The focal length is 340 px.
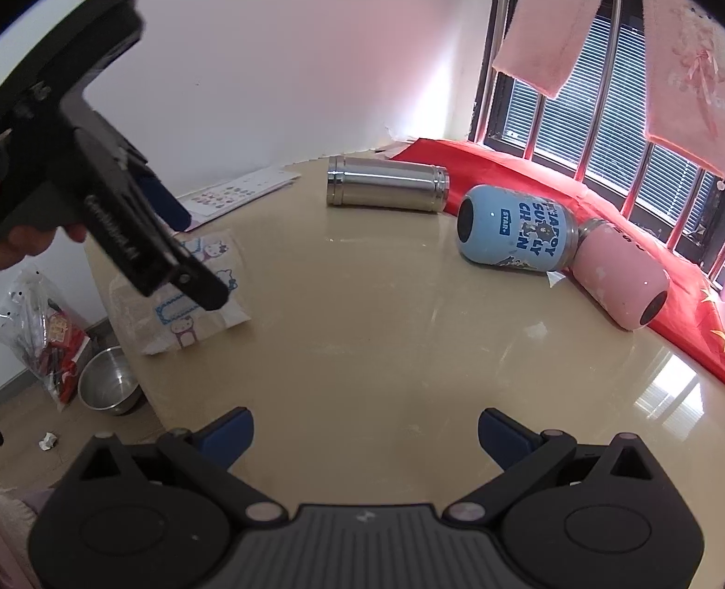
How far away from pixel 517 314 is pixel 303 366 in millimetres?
193

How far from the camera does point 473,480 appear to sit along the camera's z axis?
166mm

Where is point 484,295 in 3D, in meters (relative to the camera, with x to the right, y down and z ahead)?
(0.113, 0.000, 0.305)

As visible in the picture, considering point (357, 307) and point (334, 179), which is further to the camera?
point (334, 179)

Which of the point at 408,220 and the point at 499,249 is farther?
the point at 408,220

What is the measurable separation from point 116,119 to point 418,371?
1.498ft

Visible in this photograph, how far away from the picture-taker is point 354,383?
0.706 feet

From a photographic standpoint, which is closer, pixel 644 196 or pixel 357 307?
pixel 357 307

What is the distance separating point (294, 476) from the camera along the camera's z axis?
0.161m

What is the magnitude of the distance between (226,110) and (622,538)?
1.856 feet

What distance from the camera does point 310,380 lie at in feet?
0.703

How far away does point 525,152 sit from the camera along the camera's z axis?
0.702 metres

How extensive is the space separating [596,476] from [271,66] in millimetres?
587

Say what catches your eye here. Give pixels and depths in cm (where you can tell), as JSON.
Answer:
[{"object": "bag", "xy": [46, 333]}, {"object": "steel bowl", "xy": [108, 389], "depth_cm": 83.8}, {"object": "packet", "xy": [179, 310]}]

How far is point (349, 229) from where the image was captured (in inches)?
15.10

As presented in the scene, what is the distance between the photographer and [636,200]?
569mm

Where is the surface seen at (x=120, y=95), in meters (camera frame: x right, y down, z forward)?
(-0.300, -0.261, 0.300)

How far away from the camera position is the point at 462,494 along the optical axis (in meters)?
0.159
